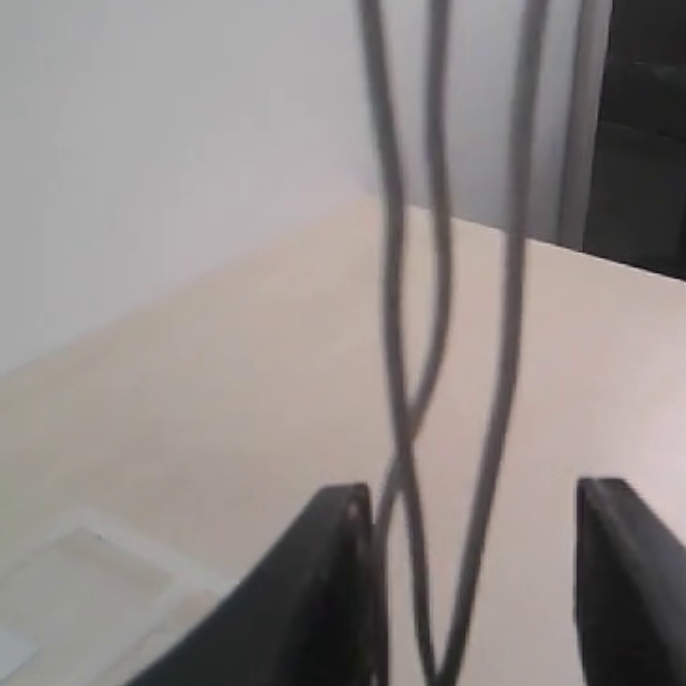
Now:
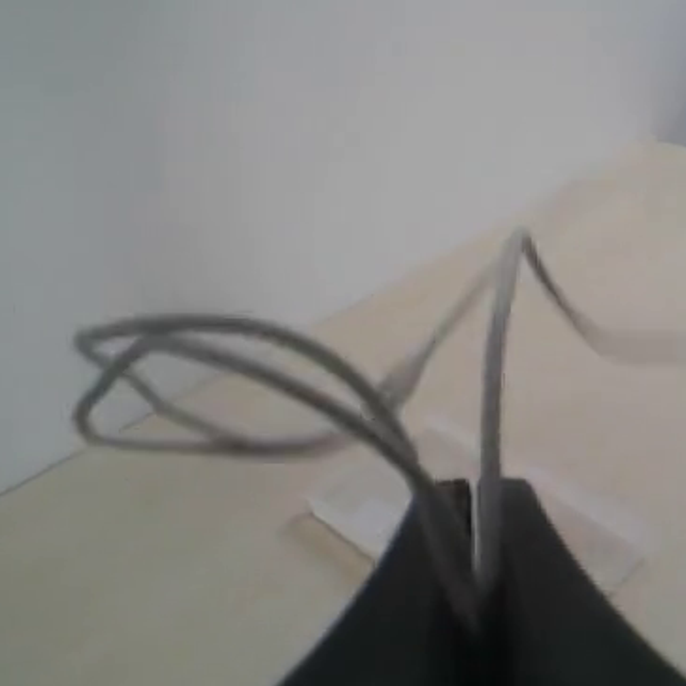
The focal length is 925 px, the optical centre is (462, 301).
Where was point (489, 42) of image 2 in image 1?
[169, 78]
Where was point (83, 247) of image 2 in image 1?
out of view
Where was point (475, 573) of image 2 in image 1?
on the gripper
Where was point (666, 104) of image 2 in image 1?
[375, 159]
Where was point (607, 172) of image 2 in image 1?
[315, 227]
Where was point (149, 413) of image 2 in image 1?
out of view
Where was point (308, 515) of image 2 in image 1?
out of view
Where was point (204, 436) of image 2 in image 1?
out of view
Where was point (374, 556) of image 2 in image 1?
out of view
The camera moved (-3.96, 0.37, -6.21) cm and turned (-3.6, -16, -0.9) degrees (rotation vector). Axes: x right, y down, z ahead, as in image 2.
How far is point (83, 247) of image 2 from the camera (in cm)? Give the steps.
Match in image 1: out of view, so can't triangulate
Depth by eye ≈ 59.9 cm
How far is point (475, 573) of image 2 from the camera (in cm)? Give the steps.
Match in image 1: it moves with the camera, so can't triangulate
Depth by eye ≈ 9.9 cm
